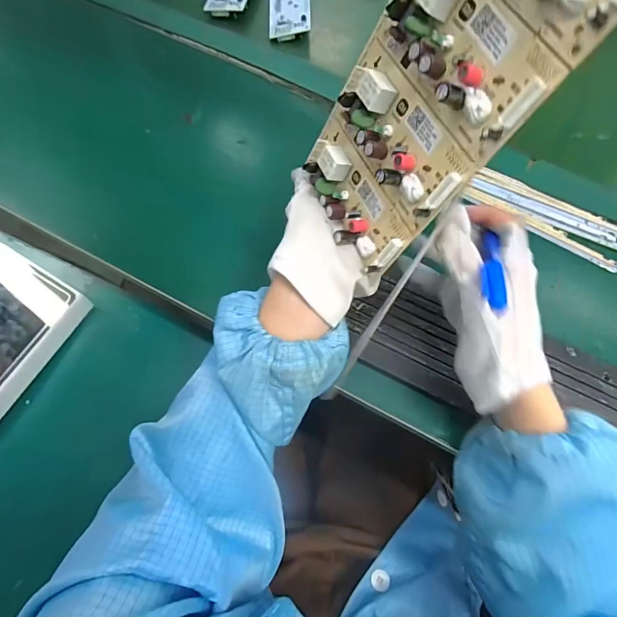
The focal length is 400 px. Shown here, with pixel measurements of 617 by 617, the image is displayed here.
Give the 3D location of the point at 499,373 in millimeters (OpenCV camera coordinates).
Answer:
(120, 41, 238)

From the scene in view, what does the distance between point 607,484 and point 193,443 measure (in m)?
0.265

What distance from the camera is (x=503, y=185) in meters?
0.423

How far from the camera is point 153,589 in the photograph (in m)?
0.229

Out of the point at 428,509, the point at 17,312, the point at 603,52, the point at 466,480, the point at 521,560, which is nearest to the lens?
the point at 521,560

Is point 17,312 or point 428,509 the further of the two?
point 428,509

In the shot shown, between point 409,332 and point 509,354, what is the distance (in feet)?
0.399

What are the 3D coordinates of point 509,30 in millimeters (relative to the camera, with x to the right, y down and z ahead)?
(99, -135, 190)

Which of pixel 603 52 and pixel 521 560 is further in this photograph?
pixel 603 52

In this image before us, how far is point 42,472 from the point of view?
17.44 inches

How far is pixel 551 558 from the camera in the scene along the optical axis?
0.234m

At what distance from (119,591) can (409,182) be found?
0.944ft

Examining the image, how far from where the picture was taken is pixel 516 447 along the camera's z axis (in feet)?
0.812

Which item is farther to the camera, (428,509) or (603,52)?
(603,52)

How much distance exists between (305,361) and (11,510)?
378 mm

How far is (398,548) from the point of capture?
413 mm

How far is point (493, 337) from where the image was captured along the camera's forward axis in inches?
9.36

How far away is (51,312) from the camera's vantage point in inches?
15.67

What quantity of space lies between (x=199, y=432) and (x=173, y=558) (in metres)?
0.077

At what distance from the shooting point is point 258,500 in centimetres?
30.2

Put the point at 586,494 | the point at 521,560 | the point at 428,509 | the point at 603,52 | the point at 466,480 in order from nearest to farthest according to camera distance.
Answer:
the point at 586,494
the point at 521,560
the point at 466,480
the point at 428,509
the point at 603,52

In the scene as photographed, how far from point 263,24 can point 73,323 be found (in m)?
0.450

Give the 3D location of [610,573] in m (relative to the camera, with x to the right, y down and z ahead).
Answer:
(0.183, 0.160, 0.220)
